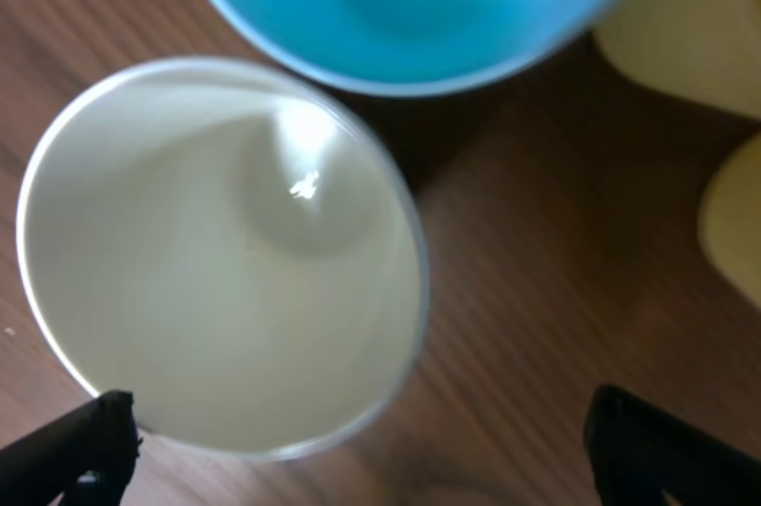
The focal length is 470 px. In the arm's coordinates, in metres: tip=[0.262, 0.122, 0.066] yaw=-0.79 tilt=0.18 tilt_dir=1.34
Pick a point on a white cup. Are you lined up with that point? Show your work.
White cup: pixel (706, 42)
Spot straight below the gripper: (348, 412)
Gap right in the image ≈ 0.057 m
Gap up in the image ≈ 0.070 m
Image right, in the arm's axes = (cos(yaw), sin(yaw)) = (cos(-0.79), sin(-0.79)) = (0.704, -0.710)
Image up, in the arm's axes = (-sin(yaw), cos(yaw)) = (0.710, 0.704)
Move = gap right × image right + gap up × image up = 0.057 × (0.704, -0.710) + 0.070 × (0.710, 0.704) = (0.090, 0.009) m
New position = tip + move = (0.262, 0.122) + (0.090, 0.009) = (0.352, 0.131) m
Length of the move = √(0.090² + 0.009²) = 0.090 m
Lined up (within 0.02 m)? 0.090 ≥ 0.02, so no
